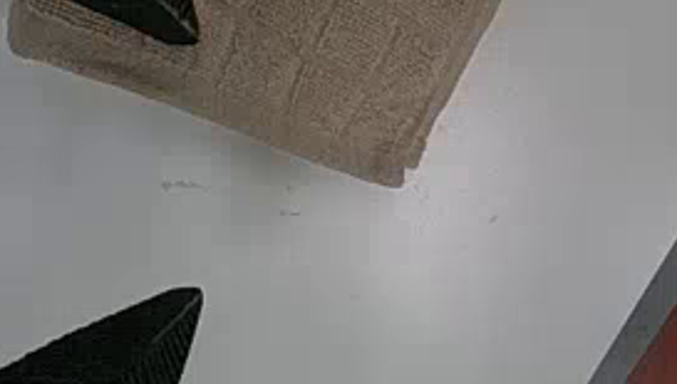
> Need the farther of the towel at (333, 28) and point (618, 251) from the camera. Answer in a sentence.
Checking the towel at (333, 28) against point (618, 251), the farther from the camera turns out to be point (618, 251).
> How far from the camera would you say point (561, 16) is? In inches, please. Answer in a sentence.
The distance between the lens and point (561, 16) is 9.6 in.
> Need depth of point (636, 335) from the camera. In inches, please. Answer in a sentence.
The range from the camera to point (636, 335) is 71.9 in.
